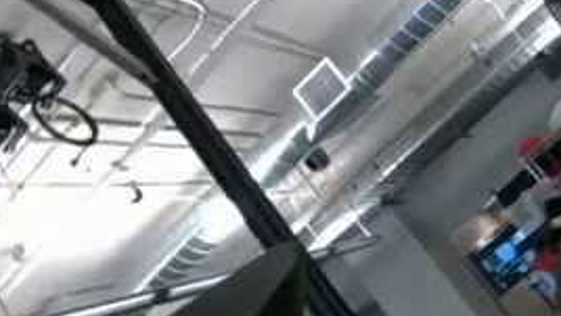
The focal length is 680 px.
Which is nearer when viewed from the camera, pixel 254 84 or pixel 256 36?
pixel 256 36

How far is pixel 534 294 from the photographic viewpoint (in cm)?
511.9

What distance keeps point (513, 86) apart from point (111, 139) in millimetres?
3118

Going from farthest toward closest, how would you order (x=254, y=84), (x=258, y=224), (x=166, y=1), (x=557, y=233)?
(x=254, y=84) → (x=166, y=1) → (x=258, y=224) → (x=557, y=233)

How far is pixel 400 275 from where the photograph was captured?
18.179ft

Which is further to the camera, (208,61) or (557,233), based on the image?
(208,61)

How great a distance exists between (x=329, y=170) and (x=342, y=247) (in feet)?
3.79

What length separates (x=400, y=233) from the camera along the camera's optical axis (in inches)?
220.23

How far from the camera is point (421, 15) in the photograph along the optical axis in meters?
3.73

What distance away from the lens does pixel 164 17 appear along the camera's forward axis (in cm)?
284.4

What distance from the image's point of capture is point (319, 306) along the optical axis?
33.38 inches

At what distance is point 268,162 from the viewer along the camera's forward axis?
13.726ft

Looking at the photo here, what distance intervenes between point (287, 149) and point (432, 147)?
1516mm

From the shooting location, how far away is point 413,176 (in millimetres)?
5390

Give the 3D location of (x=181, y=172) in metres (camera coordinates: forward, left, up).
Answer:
(3.957, 0.548, -0.083)

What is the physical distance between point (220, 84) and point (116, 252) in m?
1.34

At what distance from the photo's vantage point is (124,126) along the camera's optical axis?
3.36 meters

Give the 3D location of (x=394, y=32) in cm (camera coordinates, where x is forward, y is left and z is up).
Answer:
(377.5, -65.0, 70.7)

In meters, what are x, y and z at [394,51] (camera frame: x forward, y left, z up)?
(3.878, -0.668, 0.617)

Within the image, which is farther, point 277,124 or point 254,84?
point 277,124

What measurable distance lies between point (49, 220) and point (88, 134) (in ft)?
2.03

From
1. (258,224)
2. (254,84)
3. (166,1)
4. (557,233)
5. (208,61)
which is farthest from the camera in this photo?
(254,84)

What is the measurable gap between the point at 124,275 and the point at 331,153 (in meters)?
1.60
